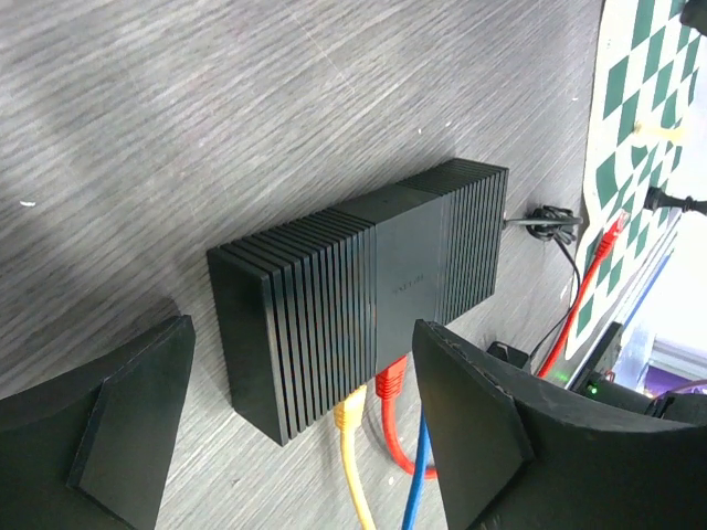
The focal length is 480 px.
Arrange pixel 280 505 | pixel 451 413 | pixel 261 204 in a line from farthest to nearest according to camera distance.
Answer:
pixel 280 505 > pixel 261 204 > pixel 451 413

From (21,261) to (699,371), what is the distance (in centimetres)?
98.8

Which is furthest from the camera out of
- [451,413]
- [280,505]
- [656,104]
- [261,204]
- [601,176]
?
[656,104]

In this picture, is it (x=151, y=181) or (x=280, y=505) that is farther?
(x=280, y=505)

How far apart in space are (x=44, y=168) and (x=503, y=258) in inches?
10.46

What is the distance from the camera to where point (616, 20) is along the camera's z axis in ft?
1.076

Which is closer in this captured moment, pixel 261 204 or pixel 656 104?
pixel 261 204

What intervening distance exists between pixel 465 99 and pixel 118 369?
0.194 meters

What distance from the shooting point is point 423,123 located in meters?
0.209

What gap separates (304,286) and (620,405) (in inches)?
18.59

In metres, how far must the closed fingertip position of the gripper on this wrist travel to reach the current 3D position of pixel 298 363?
0.015

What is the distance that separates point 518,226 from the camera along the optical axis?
0.312 meters

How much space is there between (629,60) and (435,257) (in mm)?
277

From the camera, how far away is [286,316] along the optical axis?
0.145 meters

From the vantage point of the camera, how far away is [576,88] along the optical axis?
315 millimetres

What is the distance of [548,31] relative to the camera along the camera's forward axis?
0.873ft

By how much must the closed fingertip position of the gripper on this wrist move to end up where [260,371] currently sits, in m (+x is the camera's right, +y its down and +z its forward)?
(-0.013, 0.016, 0.003)

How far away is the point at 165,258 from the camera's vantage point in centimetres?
13.6

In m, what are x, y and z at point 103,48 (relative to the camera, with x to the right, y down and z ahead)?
(-0.059, -0.052, 0.108)

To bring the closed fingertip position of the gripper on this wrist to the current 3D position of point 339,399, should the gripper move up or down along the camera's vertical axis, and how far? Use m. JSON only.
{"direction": "down", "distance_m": 0.031}

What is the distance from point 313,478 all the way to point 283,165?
6.07 inches

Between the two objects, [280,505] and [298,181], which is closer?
[298,181]

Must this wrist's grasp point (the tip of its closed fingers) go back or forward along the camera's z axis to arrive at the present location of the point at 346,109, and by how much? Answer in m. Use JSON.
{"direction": "forward", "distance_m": 0.025}

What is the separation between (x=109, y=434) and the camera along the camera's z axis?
0.274 feet

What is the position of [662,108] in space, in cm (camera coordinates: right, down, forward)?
(28.1, -14.3, 46.2)

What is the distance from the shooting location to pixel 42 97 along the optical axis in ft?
0.332

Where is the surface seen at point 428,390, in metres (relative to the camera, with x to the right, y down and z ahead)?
(0.020, 0.034, 0.132)
